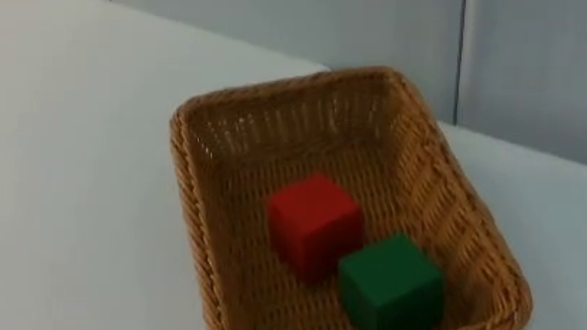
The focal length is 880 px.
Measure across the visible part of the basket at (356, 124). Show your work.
True size ≈ 19.3 cm
Edge pixels: (196, 268), (477, 198)
Apparent size = √((477 - 196)² + (268 - 198)²) = 290 px
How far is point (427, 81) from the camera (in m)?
0.78
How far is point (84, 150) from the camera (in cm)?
75.8
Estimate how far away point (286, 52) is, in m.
0.85
